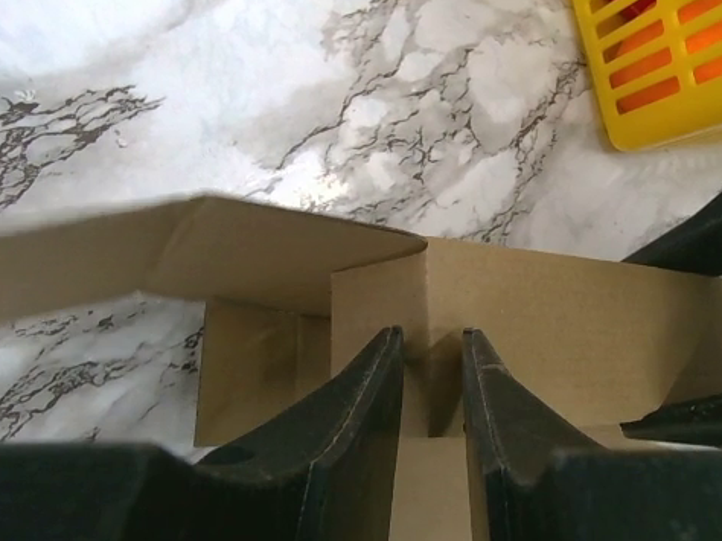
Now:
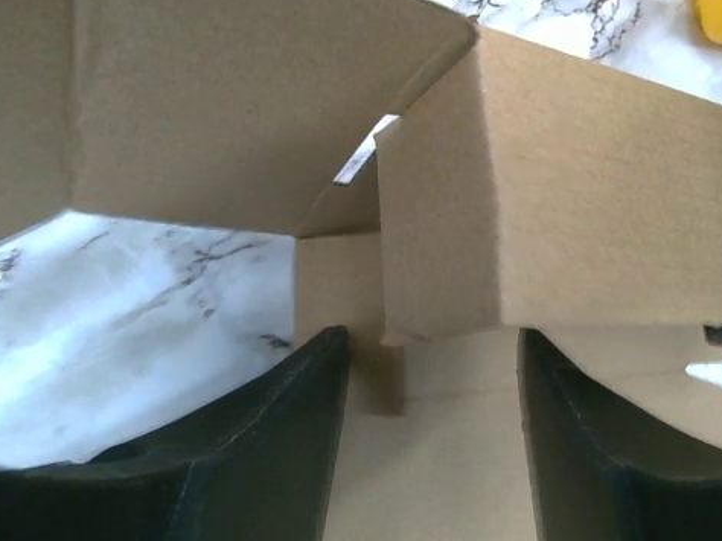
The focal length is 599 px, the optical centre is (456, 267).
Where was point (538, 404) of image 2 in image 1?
on the gripper
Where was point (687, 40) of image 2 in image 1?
[599, 150]
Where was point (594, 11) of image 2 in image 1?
[517, 145]
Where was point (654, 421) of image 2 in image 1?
on the gripper
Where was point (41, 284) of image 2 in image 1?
hidden
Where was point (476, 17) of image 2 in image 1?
[419, 174]
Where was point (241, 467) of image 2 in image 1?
on the gripper
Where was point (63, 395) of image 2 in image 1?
hidden
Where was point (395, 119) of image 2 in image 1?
moved
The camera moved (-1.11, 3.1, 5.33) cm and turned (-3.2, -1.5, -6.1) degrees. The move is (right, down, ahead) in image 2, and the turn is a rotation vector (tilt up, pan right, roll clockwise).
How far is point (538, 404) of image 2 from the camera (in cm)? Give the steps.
Match in image 1: it moves with the camera, so can't triangulate
Estimated depth: about 11.4 cm
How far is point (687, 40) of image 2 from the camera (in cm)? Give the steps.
Match in image 1: (599, 150)
Lens distortion: small
Without the rotation = (599, 150) rotated by (3.2, 1.5, 6.1) degrees = (631, 131)
Disparity in y = 131 - 40 = 91 px
Pixels from centre = 131 - 267 = -136 px
Depth = (focal length * move down - pixels from centre * move ahead) / disparity = (599 * 3.1 - (-136) * 5.33) / 91 = (1856.9 - (-724.88)) / 91 = 2581.78 / 91 = 28.4 cm
